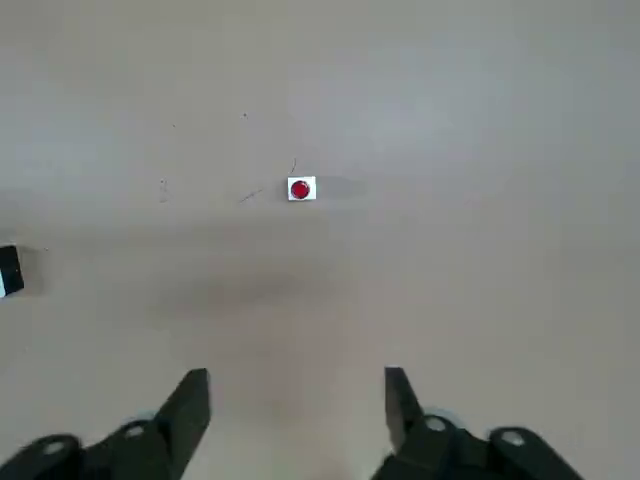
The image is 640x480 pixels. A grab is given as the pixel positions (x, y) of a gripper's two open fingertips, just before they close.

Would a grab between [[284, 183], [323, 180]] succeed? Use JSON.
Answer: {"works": true}

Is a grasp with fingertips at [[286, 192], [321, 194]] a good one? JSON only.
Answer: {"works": true}

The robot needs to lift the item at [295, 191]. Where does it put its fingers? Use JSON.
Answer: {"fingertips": [[285, 186], [323, 188]]}

